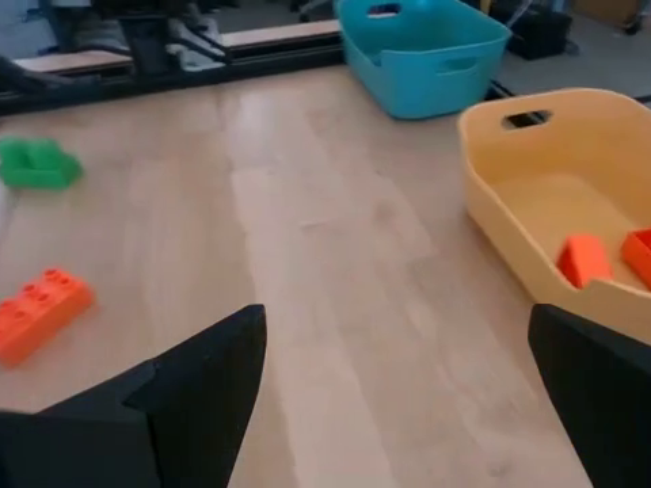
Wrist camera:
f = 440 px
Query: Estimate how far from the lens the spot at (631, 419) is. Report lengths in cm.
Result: The range from the camera to the spot at (631, 419) is 6.9 cm.
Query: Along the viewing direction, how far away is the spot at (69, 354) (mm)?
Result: The spot at (69, 354) lies at roughly 282 mm from the camera.
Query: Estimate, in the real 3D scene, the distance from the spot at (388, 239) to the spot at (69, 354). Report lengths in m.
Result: A straight line from the spot at (388, 239) to the spot at (69, 354) would be 0.226 m long.
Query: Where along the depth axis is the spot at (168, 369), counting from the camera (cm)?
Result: The depth of the spot at (168, 369) is 7.2 cm.
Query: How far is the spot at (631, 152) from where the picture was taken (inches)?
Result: From the lens, the spot at (631, 152) is about 12.5 in away.
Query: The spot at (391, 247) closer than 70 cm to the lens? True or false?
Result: true
